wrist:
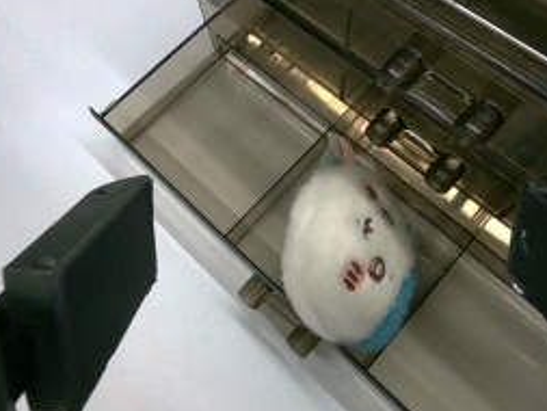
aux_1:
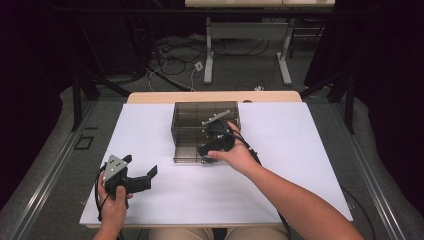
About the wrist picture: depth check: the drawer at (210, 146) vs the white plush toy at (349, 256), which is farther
The drawer.
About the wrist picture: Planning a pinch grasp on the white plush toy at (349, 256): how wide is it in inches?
1.8 in.
